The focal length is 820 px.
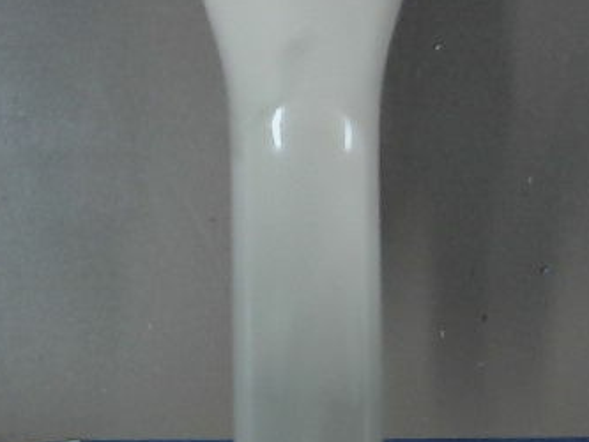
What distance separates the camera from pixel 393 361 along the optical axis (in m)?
0.221

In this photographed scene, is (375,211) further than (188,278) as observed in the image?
No

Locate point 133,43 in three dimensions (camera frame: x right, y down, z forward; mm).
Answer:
(-37, -41, 185)

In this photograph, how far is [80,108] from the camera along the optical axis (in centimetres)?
19.0

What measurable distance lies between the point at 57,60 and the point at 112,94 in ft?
0.048

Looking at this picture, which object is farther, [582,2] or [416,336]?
[416,336]

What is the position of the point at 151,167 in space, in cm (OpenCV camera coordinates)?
(-3.5, -1.3, 19.7)

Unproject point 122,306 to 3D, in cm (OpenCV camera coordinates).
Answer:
(-4.5, 2.2, 21.2)

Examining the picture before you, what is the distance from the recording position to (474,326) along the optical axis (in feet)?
0.715

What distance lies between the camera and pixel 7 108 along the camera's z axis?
18.9cm

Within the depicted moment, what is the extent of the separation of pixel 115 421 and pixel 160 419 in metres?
0.012

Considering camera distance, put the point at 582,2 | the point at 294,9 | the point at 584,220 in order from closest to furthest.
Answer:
the point at 294,9, the point at 582,2, the point at 584,220

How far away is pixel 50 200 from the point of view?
0.199 metres

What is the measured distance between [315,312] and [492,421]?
0.114 m

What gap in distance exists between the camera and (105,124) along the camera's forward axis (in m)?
0.192

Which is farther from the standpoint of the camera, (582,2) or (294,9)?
(582,2)

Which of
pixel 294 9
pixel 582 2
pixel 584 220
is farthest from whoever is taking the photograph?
pixel 584 220

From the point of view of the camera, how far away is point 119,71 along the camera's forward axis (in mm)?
187

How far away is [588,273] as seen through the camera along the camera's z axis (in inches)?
8.39

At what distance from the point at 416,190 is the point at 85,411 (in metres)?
0.108

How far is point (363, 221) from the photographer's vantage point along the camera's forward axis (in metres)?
0.138

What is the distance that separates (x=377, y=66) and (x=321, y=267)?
35 mm

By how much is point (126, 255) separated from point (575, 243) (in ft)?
0.368
